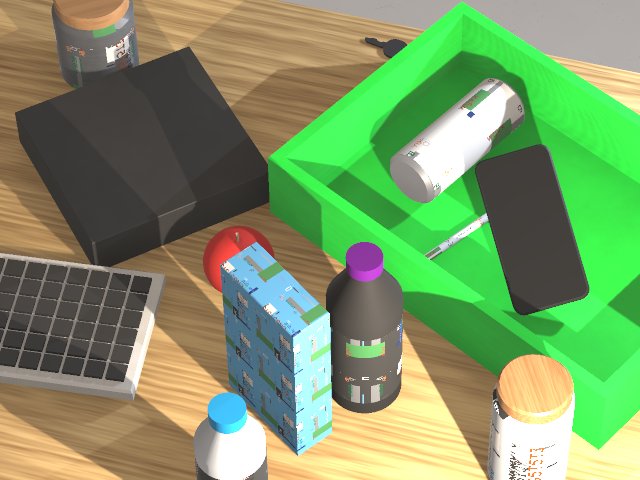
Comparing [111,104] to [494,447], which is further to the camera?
[111,104]

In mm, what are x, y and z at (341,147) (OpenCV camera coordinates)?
(20, -84, 2123)

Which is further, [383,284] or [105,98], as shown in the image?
[105,98]

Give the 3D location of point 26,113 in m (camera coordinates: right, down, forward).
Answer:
(-0.268, -0.116, 2.134)

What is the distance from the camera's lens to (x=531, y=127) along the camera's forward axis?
2.166 m

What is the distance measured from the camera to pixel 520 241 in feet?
6.666

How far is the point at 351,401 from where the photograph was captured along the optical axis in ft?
6.437

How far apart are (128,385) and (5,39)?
17.39 inches

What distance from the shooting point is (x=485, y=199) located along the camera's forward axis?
6.696 feet

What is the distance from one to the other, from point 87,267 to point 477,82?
16.52 inches

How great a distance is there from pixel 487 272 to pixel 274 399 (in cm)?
25.4

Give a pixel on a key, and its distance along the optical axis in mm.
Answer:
[388, 46], 2233 mm

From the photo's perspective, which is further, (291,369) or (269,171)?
(269,171)

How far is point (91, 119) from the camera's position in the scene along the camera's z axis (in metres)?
2.128

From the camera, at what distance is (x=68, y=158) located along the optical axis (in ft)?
6.887

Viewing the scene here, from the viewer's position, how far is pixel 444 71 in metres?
2.196

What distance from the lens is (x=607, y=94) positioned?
6.870ft

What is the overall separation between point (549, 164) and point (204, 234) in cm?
31.5
